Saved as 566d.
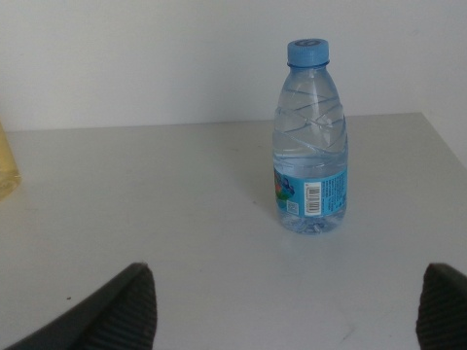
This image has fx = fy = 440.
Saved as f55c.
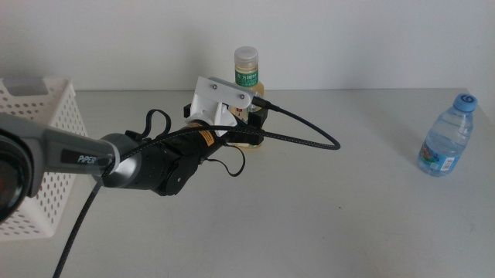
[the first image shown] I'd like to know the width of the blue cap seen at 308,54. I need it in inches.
Somewhere near 1.2 inches.

